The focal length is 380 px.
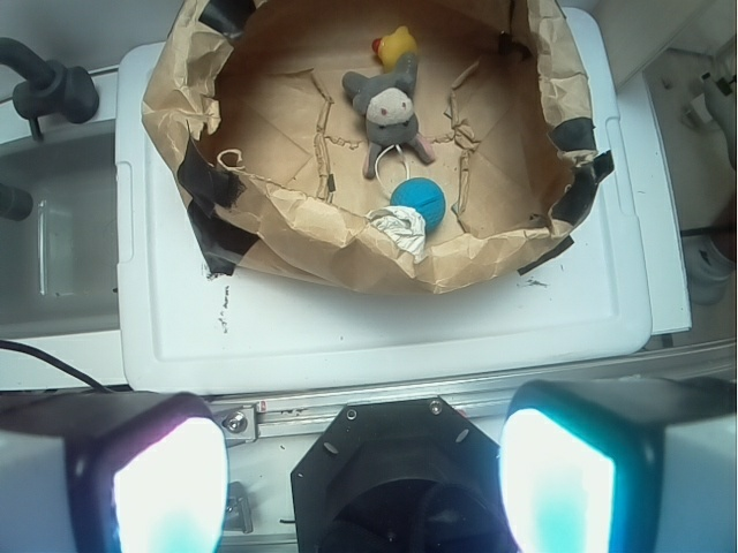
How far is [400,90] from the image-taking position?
26.8 centimetres

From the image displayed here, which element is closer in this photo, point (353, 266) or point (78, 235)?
point (353, 266)

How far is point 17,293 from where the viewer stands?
0.989 ft

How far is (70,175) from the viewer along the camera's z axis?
0.31 metres

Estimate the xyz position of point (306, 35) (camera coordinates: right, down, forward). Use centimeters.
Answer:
(-3.5, -19.7, 29.4)

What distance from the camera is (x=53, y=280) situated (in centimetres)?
30.1

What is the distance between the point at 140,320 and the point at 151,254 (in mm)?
50

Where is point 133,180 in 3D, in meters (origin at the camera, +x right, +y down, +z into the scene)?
(-0.168, -0.079, 0.286)

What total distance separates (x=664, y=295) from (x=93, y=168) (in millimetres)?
466

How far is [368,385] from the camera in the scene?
26.9 cm

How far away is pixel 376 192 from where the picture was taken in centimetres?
29.0

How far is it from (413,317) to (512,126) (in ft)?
0.55

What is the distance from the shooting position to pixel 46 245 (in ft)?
1.00

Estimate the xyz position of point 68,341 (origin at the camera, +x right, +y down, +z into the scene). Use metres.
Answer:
(-0.222, 0.047, 0.286)

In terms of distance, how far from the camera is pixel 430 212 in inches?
10.31

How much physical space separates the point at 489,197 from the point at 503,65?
4.28 inches

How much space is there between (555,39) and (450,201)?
4.91 inches

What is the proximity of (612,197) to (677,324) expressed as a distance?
0.11 meters

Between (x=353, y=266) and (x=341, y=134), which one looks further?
(x=341, y=134)

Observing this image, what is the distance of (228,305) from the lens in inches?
10.76
